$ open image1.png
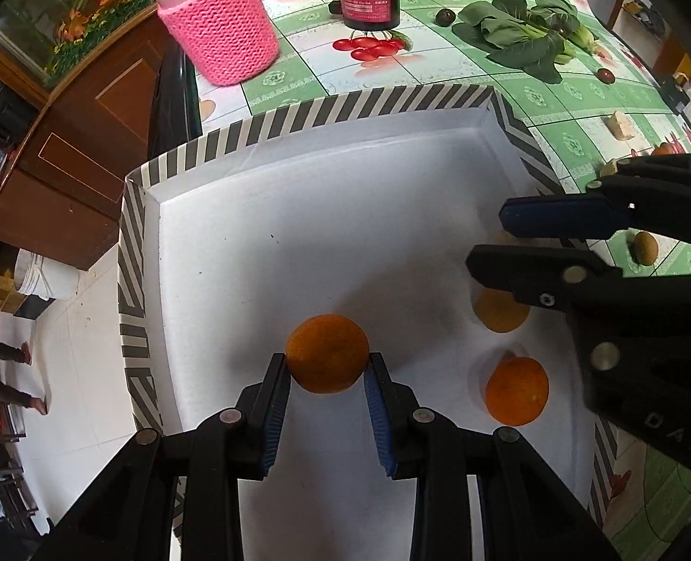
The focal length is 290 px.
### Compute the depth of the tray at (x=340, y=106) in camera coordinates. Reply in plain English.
Looking through the camera, the tray at (x=340, y=106) is about 129 mm away.

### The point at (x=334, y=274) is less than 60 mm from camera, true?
No.

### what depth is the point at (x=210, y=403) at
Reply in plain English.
The z-distance from the camera to the point at (x=210, y=403) is 125 mm.

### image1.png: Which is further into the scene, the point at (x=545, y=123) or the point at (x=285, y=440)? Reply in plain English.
Of the point at (x=545, y=123) and the point at (x=285, y=440), the one sitting further away is the point at (x=545, y=123).

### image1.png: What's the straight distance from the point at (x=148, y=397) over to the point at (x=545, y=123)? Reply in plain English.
The 3D distance between the point at (x=148, y=397) and the point at (x=545, y=123) comes to 308 mm.

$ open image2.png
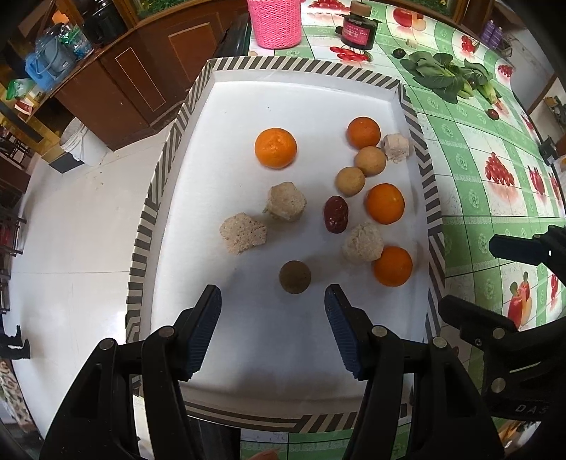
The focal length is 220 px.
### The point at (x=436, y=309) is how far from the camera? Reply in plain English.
The distance between the lens and the point at (x=436, y=309) is 121 mm.

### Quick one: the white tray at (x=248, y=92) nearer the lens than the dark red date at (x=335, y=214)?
No.

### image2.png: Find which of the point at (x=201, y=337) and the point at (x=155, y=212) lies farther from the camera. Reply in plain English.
Seen from the camera, of the point at (x=201, y=337) and the point at (x=155, y=212) the further one is the point at (x=155, y=212).

